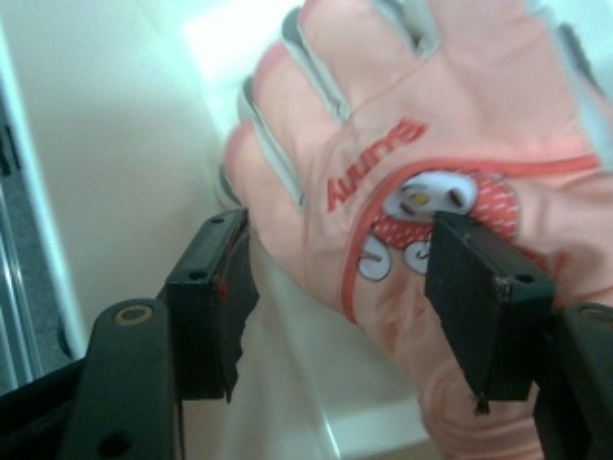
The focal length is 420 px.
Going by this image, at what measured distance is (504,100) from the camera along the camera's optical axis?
0.281ft

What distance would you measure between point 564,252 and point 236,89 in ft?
0.590

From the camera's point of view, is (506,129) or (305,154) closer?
(506,129)

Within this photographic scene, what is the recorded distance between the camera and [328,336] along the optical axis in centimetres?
19.7

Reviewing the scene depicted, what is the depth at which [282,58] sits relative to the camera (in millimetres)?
130

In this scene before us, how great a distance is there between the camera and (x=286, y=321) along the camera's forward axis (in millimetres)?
199

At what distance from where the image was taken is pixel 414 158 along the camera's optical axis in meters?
0.086

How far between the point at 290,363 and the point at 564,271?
0.138m

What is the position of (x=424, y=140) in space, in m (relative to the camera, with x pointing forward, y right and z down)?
(0.087, 0.025, -0.019)

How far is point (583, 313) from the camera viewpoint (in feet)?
0.205

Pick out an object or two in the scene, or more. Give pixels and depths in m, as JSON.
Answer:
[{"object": "pink glove", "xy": [472, 144], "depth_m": 0.085}]

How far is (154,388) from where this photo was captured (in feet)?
0.169

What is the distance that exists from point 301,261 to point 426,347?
0.124ft

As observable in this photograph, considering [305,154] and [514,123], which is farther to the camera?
[305,154]

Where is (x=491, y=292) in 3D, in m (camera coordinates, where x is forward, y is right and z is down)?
(0.067, 0.030, 0.010)

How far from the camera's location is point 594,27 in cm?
19.6

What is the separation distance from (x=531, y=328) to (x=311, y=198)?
0.057 metres
